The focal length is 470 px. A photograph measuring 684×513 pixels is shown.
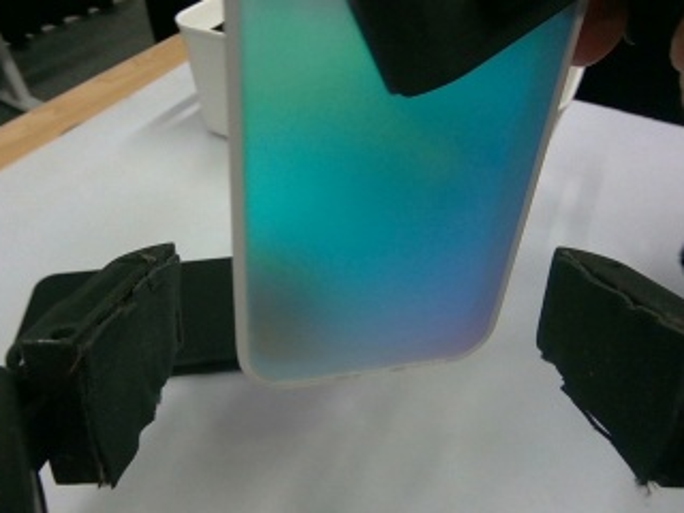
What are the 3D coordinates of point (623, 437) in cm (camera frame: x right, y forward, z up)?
(4.0, 6.7, -2.5)

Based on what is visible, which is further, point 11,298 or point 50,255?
point 50,255

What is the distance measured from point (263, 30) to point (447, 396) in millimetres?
209

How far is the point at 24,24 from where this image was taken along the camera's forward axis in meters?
1.884

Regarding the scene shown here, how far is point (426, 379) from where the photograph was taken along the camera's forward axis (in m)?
0.249

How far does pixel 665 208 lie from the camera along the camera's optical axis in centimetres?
35.5

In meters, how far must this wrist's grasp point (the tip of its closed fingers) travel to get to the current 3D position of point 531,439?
0.168

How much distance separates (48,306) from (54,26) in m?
2.339

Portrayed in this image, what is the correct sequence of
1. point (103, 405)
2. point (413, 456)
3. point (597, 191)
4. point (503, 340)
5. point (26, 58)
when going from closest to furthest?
point (103, 405), point (413, 456), point (503, 340), point (597, 191), point (26, 58)

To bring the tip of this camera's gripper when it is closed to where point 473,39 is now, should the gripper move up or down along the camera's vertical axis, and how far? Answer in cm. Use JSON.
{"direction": "up", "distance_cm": 4.8}

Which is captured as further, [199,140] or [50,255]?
[199,140]

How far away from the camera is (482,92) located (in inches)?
3.80

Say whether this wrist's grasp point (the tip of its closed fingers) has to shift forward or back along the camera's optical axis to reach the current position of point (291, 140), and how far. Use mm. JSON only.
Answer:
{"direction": "back", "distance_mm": 26}

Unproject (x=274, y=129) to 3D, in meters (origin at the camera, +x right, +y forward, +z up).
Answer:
(-0.013, 0.087, 0.024)

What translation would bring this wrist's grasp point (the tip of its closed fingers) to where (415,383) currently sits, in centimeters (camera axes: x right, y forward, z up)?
(3.5, 13.4, -6.0)

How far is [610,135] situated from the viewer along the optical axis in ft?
1.380

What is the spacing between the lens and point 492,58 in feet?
0.317

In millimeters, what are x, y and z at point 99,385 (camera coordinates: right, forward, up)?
(-32, 59, -17)

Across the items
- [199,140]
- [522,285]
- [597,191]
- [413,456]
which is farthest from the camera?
[199,140]

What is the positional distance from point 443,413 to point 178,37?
0.559 m

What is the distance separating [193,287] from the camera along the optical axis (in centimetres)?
27.2

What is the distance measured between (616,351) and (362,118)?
0.184 feet

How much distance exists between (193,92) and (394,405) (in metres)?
0.361

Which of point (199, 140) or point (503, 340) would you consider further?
point (199, 140)

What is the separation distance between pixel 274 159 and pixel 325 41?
0.075ft

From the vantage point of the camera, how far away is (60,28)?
80.54 inches

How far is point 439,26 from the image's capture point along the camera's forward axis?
0.084 metres
